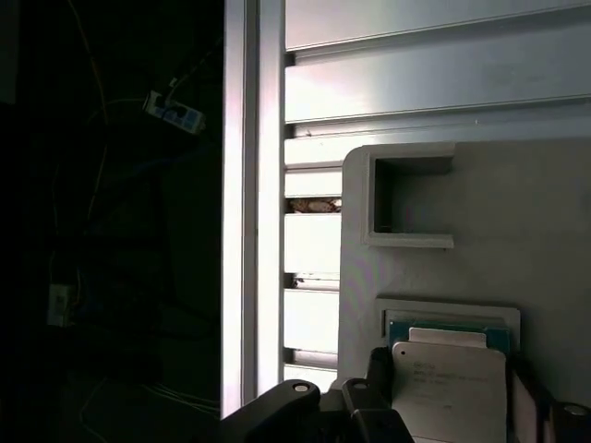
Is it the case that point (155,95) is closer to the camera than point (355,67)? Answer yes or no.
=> No.
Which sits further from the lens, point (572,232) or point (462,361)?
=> point (462,361)
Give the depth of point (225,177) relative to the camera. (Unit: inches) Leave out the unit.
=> 7.8
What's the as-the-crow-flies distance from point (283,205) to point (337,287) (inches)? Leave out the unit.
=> 2.0
